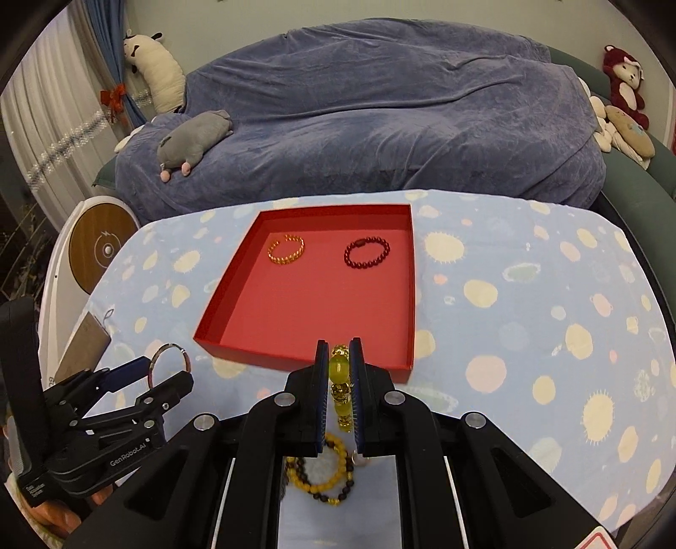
Operator: Tell me which of the surface at (166, 429) and the surface at (211, 292) is more distant from the lens.
Robot: The surface at (211, 292)
Operator: Find the depth of the surface at (412, 401). A rough figure will do.
Robot: 3 inches
Operator: Camera distance of the surface at (288, 151)? A rough figure will do.
Robot: 33 inches
Operator: From the surface at (211, 292), how far is the surface at (412, 401)? A rough figure will do.
Robot: 15 inches
Operator: If I'm looking through this camera, how far away is the surface at (412, 168)? A rough figure will do.
Robot: 31 inches
Operator: Which of these two is further from the camera: the surface at (245, 301), the surface at (208, 350)?
Robot: The surface at (245, 301)
